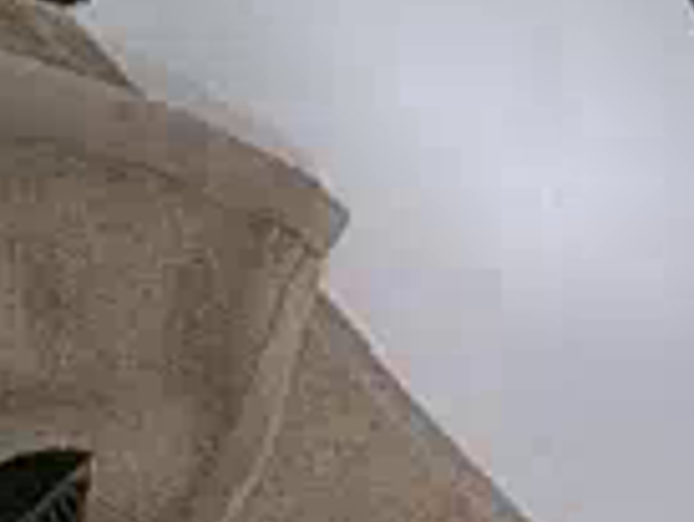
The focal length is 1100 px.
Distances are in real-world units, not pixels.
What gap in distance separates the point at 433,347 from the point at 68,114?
0.125 m

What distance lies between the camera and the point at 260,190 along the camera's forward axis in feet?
0.891

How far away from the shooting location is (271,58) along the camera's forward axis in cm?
29.0

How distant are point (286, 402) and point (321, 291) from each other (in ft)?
0.101

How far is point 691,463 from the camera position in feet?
1.241

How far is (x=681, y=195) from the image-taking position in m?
0.378

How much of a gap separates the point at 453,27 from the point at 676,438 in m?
0.164

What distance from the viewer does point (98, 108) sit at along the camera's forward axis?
249 millimetres

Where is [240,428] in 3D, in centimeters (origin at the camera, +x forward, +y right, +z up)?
(27.1, -2.4, -4.0)

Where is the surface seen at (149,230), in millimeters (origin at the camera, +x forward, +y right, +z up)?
(266, -45, 7)

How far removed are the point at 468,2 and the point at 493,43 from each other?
1.5cm

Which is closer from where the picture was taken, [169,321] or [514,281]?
[169,321]

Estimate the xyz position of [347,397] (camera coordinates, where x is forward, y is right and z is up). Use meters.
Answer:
(0.297, 0.001, -0.036)

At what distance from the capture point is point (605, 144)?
0.357 meters

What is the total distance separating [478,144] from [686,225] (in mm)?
99

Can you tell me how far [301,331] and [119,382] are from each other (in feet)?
0.154

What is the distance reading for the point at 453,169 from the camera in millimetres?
322

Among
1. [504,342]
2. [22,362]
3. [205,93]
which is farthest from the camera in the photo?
[504,342]

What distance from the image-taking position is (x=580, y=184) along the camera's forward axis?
35.1 cm

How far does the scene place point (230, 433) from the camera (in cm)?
27.0

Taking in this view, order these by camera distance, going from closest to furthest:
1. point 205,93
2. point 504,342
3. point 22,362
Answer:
point 22,362
point 205,93
point 504,342

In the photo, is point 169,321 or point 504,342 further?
point 504,342

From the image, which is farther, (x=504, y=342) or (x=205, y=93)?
(x=504, y=342)
